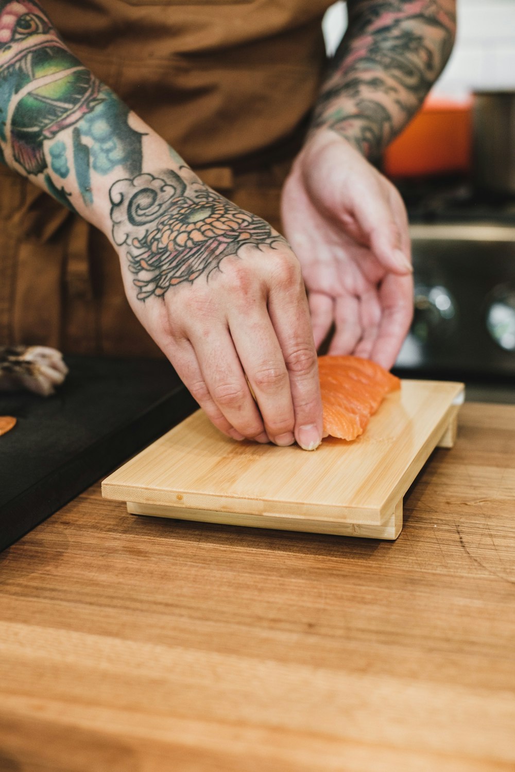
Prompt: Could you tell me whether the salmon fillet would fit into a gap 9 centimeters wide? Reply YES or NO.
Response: YES

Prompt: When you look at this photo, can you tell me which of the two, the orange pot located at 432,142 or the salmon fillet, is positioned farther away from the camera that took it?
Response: orange pot

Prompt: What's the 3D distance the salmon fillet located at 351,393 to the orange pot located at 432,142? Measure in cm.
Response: 65.2

